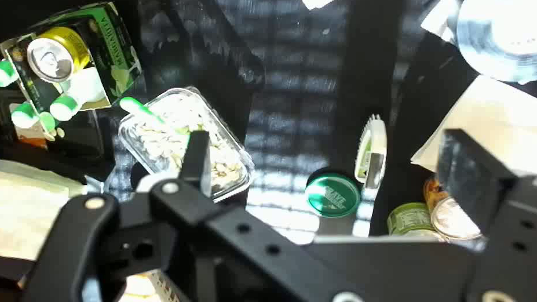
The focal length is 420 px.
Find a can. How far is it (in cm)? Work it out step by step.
Pixel: (57, 51)
Opposite edges: (34, 71), (81, 37)
Apparent size = √((81 - 34)² + (71 - 37)²) = 58 px
Actual size ≈ 6.6 cm
Distance from the camera = focal length × actual size / apparent size = 420 × 6.6 / 58 = 47.8 cm
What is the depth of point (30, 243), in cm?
73.5
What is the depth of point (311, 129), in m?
0.645
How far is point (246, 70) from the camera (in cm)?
61.5
